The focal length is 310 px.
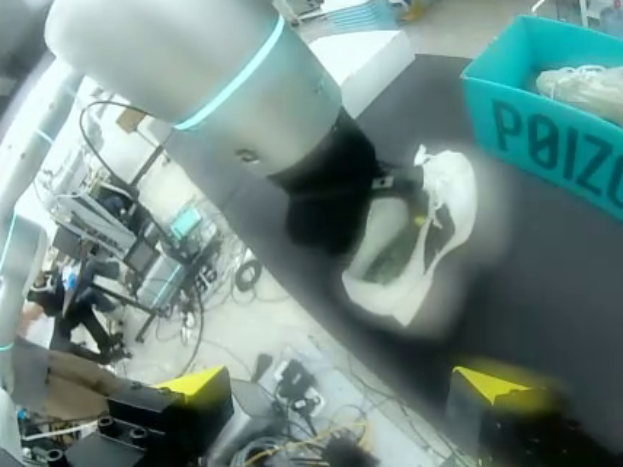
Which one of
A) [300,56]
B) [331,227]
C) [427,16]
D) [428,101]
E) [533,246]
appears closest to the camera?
[300,56]

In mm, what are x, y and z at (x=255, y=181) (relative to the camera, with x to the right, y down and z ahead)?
(-150, -140, 805)

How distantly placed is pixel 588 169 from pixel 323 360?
1.11 metres

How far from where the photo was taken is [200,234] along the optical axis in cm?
220.6

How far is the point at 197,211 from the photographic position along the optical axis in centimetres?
234.8

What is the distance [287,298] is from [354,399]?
677 mm

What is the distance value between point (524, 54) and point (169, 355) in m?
2.39

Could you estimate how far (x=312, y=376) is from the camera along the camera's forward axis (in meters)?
1.11

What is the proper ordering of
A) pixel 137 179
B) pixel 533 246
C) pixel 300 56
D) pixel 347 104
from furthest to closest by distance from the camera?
1. pixel 137 179
2. pixel 347 104
3. pixel 533 246
4. pixel 300 56

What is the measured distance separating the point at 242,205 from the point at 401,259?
0.51 meters

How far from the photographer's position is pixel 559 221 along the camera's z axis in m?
0.33

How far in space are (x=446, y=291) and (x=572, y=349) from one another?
198 millimetres

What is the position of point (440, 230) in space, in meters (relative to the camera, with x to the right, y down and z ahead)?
(0.171, -0.006, 0.386)

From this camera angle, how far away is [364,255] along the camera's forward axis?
0.40 metres

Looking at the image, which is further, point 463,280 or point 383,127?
point 383,127

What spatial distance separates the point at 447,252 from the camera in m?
0.42

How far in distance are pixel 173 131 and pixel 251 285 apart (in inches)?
41.93

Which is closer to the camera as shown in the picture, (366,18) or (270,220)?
(270,220)

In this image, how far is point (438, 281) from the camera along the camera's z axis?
1.323ft

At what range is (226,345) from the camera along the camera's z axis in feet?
5.35

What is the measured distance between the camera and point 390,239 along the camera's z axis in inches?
15.49

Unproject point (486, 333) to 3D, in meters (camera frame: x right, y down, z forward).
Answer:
(0.222, 0.125, 0.330)

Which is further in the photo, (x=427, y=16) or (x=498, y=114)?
(x=427, y=16)
